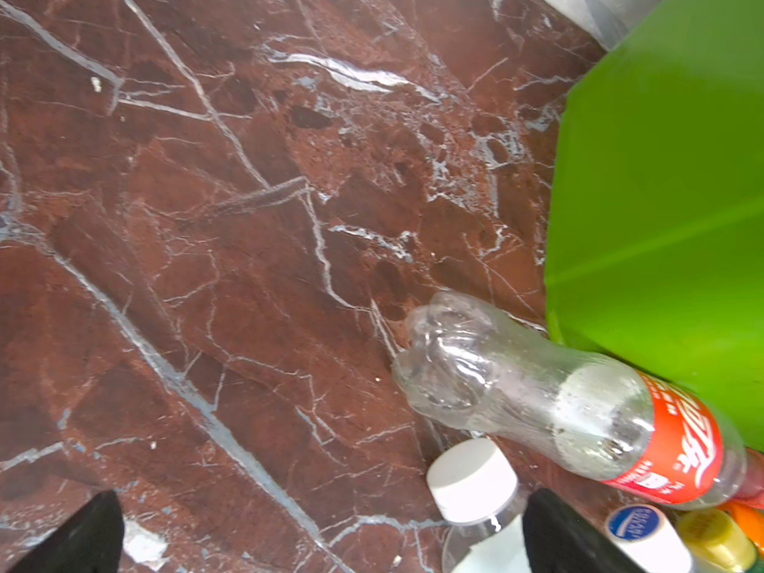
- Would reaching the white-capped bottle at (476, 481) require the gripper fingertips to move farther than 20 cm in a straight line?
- No.
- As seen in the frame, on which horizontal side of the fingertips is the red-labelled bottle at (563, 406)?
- Right.
